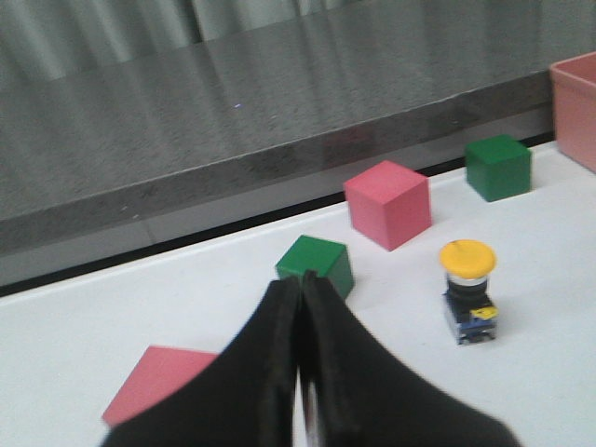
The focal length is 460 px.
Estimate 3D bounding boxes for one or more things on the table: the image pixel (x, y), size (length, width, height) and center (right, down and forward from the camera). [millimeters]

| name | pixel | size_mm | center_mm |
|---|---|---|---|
| small bottle with yellow cap | [471, 315] | [35, 32, 76] | [126, 54, 342] |

